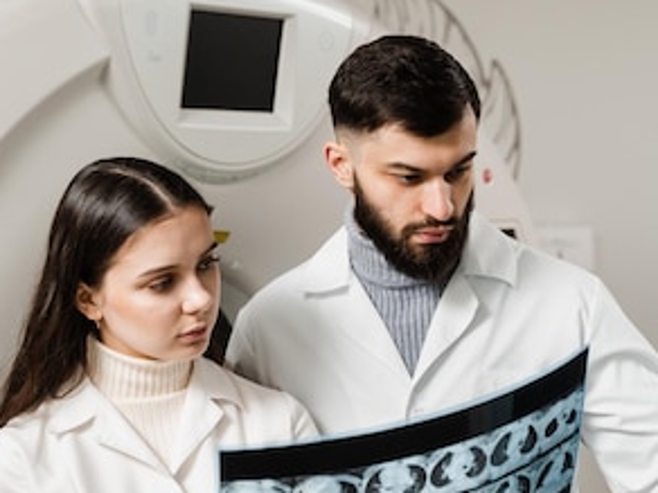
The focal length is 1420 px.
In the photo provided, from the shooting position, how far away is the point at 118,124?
181 cm

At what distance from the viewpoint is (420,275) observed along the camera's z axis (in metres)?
1.50

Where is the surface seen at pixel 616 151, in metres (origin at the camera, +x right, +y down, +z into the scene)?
(0.83, -0.27, 4.13)

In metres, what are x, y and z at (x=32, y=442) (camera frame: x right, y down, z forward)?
(-0.27, 0.18, 1.29)

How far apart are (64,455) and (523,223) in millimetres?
1036

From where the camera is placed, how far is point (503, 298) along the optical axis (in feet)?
5.17

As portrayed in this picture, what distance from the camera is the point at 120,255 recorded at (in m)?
1.31

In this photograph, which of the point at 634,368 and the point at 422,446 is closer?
the point at 422,446

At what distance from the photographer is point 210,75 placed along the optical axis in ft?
6.19

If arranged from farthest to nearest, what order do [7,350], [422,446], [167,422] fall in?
[7,350]
[167,422]
[422,446]

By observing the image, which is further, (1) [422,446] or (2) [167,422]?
(2) [167,422]

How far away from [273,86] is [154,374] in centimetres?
71

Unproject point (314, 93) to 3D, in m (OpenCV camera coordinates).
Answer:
(-0.02, -0.21, 1.97)

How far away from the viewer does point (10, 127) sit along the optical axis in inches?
66.7

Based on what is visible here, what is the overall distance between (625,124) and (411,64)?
2.84 m

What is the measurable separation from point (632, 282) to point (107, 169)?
302cm

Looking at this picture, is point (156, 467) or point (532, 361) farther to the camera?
point (532, 361)

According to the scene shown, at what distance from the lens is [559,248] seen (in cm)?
400

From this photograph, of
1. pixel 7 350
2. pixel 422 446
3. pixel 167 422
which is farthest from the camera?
pixel 7 350

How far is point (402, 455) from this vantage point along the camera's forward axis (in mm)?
1129

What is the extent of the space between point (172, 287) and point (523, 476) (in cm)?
36

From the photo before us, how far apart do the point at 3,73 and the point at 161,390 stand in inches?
21.2

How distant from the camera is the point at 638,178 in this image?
164 inches
